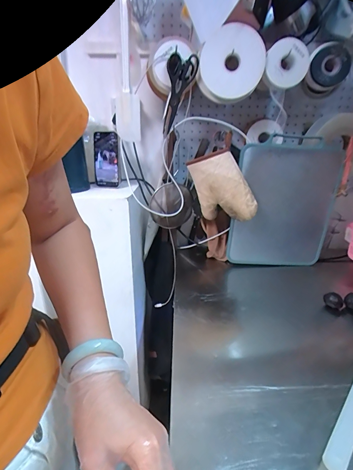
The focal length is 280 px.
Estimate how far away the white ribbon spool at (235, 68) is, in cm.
71.4
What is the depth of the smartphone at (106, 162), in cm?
84.6
